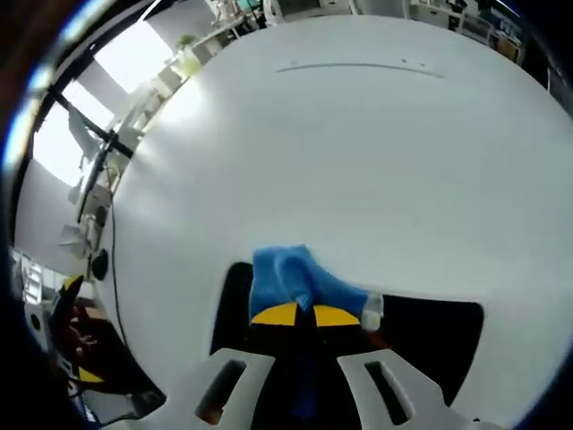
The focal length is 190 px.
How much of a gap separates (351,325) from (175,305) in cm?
19.8

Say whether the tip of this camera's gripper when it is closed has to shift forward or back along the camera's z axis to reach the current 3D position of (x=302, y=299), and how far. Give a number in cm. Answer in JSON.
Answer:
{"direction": "back", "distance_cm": 2.3}

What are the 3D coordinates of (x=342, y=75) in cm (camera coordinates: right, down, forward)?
(6.9, -21.8, 22.0)

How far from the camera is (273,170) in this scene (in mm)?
188

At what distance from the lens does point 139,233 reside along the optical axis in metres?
0.24

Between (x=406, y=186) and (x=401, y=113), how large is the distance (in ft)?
0.33

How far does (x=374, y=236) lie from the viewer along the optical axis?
0.454 ft

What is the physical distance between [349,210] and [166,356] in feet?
0.93

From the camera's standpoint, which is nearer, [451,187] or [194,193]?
[451,187]

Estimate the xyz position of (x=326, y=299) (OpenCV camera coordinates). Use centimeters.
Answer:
(1.8, 4.8, 10.6)

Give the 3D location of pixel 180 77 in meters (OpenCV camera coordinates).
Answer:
(-2.725, -3.335, 2.845)

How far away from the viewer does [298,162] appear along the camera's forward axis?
0.18 meters

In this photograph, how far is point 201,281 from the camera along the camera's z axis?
0.17 metres

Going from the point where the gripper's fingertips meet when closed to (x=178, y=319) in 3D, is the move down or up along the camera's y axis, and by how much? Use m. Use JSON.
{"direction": "down", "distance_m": 0.059}

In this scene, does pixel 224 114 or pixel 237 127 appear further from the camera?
pixel 224 114

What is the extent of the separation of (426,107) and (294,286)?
0.25m

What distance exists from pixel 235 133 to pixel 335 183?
16.2cm

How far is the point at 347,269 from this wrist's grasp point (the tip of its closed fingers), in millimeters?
34

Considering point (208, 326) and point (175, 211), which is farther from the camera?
point (175, 211)

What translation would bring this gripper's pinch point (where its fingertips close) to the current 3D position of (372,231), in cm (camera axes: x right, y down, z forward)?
(4.9, -4.6, 1.2)

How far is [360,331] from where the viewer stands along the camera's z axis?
0.244 ft

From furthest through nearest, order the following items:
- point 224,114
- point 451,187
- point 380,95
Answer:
point 224,114, point 380,95, point 451,187

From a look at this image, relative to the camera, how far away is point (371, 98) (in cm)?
18.8

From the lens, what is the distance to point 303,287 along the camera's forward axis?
10.9cm

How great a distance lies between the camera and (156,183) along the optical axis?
26.6 cm

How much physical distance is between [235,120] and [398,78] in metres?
0.26

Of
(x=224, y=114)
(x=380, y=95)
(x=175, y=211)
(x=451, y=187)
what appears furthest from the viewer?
(x=224, y=114)
